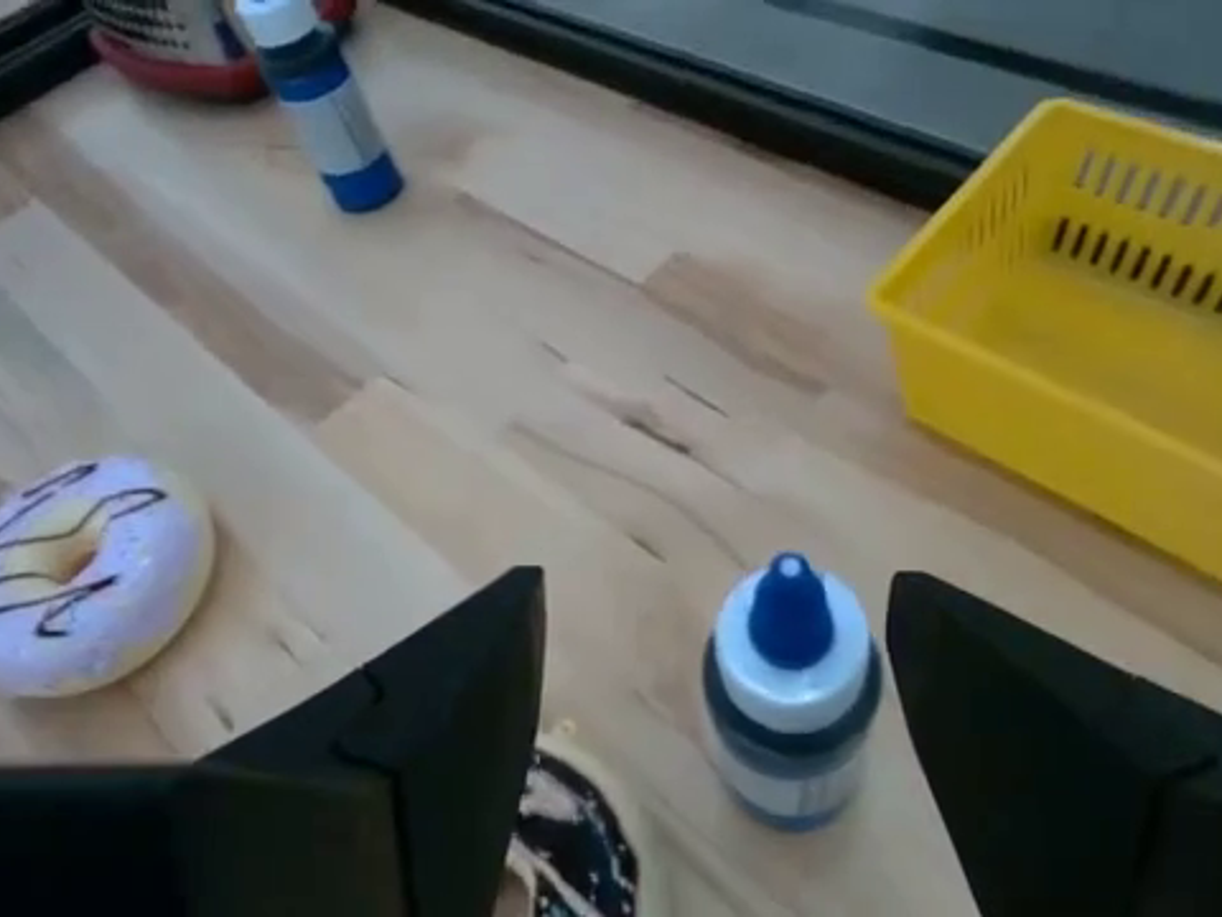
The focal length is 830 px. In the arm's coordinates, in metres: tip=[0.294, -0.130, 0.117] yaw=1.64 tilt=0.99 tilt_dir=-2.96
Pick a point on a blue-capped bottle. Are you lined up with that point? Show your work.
Blue-capped bottle: pixel (790, 689)
Going straight down, the gripper lands at: (748, 736)
Error right in the image ≈ 0.009 m
Error up in the image ≈ 0.002 m
Image right, in the arm's axes = (cos(yaw), sin(yaw)) = (cos(1.64), sin(1.64)) = (-0.069, 0.998)
Image up, in the arm's axes = (-sin(yaw), cos(yaw)) = (-0.998, -0.069)
Move = error right · image right + error up · image up = 0.009 · (-0.069, 0.998) + 0.002 · (-0.998, -0.069) = (-0.003, 0.009) m
New position = tip + move = (0.294, -0.130) + (-0.003, 0.009) = (0.291, -0.121) m
Length of the move = √((-0.003)² + 0.009²) = 0.009 m
Lined up (within 0.02 m)? 0.009 < 0.02, so yes
